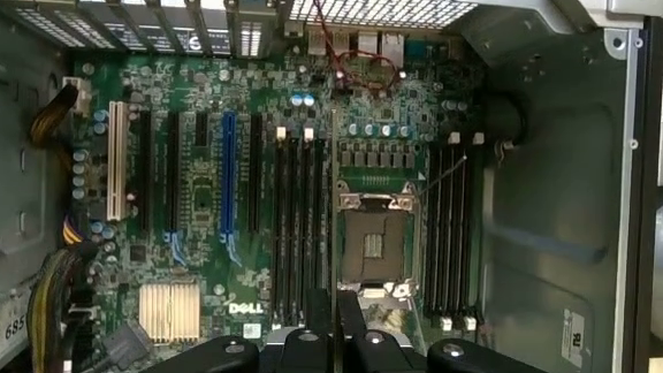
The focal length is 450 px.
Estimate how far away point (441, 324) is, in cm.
36.8
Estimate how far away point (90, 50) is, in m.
0.332
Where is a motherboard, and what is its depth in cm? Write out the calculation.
Position in the image: (239, 185)
Endpoints: (70, 210), (468, 189)
Size in the image = sqrt((468 - 70)**2 + (210 - 189)**2) = 399 px
Actual size ~ 30.8 cm
Distance from the camera = focal length * actual size / size in the image = 450 * 30.8 / 399 = 34.7 cm
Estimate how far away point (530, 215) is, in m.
0.315
